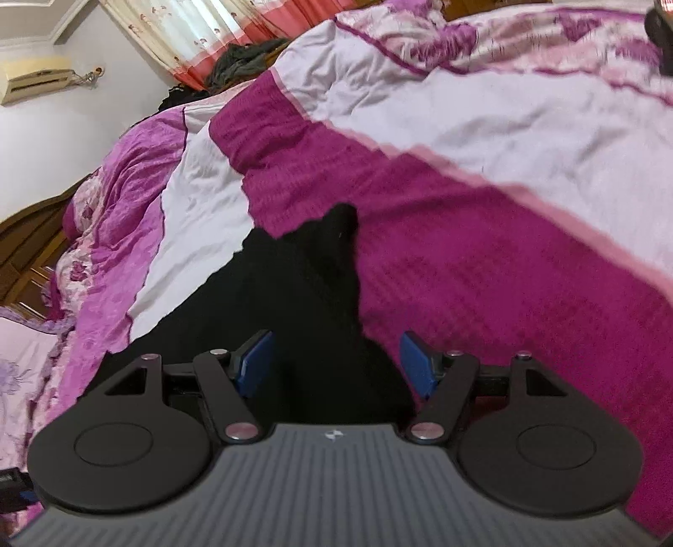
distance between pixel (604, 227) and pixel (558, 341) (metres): 0.08
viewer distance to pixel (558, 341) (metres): 0.11
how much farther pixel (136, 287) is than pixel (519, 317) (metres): 0.47
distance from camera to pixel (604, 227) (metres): 0.13
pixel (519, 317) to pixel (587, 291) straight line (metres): 0.04
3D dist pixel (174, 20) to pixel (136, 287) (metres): 2.55
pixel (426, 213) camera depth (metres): 0.22
